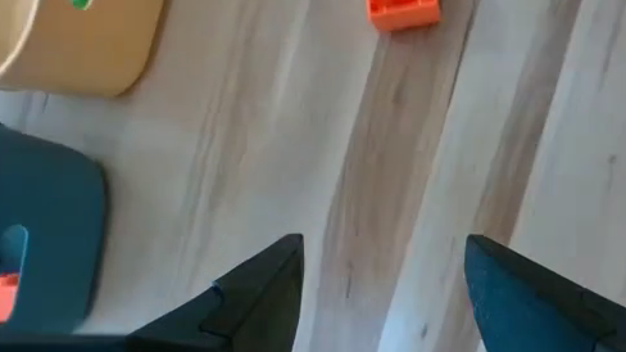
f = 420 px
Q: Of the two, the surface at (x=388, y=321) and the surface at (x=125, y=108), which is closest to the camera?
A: The surface at (x=388, y=321), it seems.
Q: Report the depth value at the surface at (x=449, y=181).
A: Roughly 19.4 centimeters.
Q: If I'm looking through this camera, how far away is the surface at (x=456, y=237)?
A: 19.1 centimeters from the camera.
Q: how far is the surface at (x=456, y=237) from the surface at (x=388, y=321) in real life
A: Close to 5.3 centimeters.
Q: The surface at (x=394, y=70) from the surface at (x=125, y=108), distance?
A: Around 16.9 centimeters.
